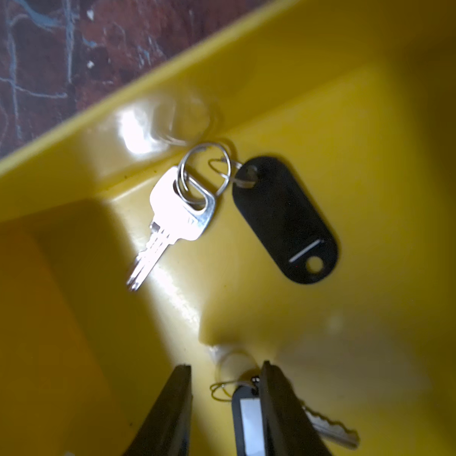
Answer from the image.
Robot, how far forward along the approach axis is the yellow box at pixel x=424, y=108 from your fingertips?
30 mm
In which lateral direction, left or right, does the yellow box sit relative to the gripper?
right
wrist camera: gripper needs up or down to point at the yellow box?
up
